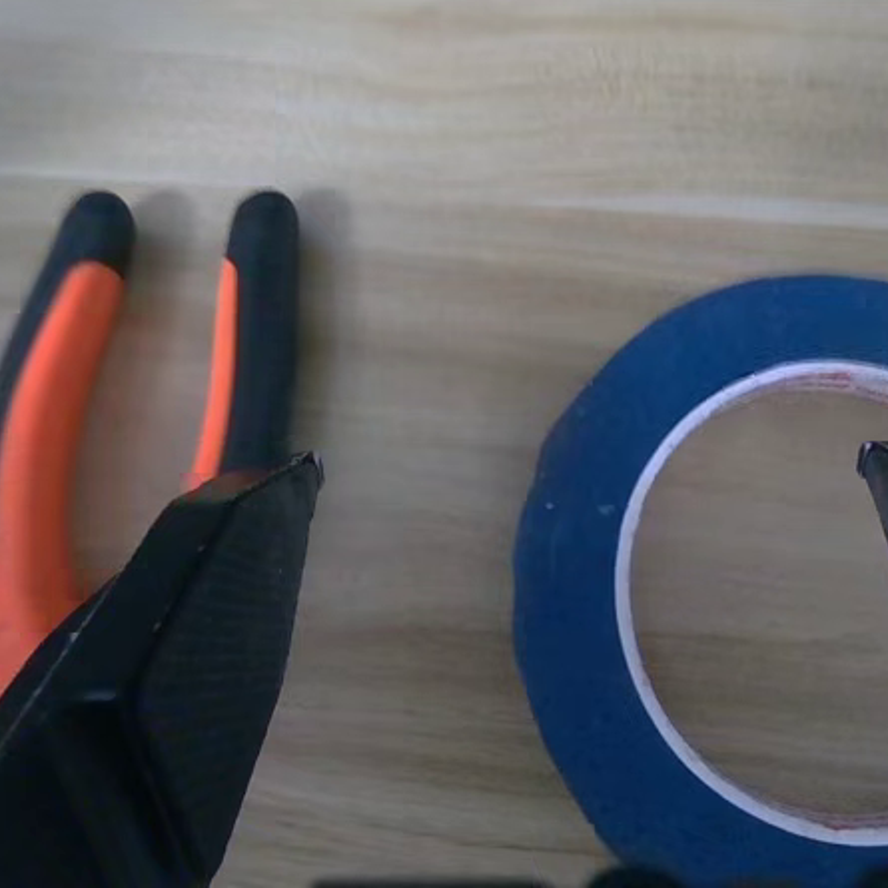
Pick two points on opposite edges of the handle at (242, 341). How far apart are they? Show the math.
Physical span ~ 1.5 cm
Endpoints: (214, 337), (295, 350)
Apparent span = sqrt((295 - 214)**2 + (350 - 337)**2) = 82 px
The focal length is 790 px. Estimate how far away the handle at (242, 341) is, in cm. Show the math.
Distance = focal length * physical span / apparent span = 790 * 1.5 / 82 = 14.5 cm
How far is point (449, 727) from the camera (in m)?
0.136
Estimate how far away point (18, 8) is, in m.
0.188
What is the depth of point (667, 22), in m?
0.181
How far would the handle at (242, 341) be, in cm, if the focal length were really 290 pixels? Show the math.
Distance = focal length * physical span / apparent span = 290 * 1.5 / 82 = 5.3 cm
